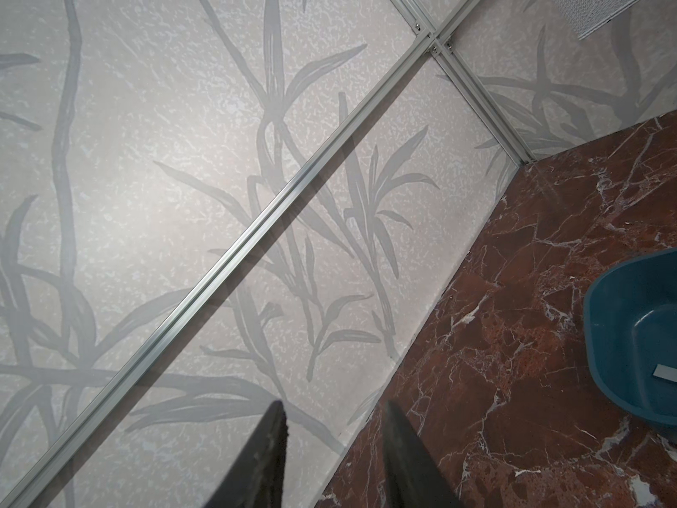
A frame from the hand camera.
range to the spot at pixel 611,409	29.5 cm.
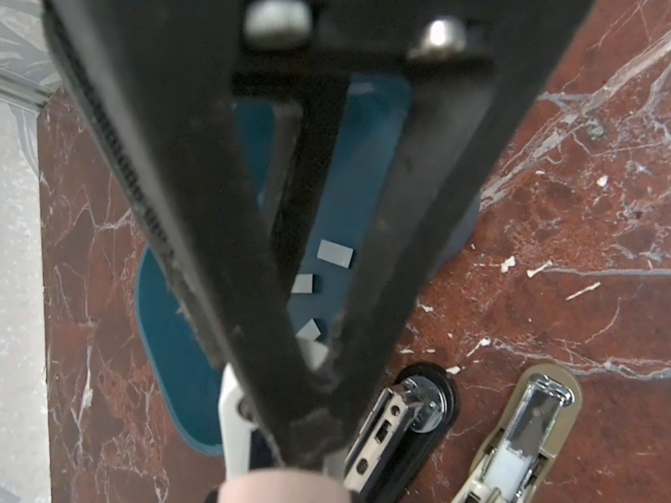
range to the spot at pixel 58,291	54.0 cm.
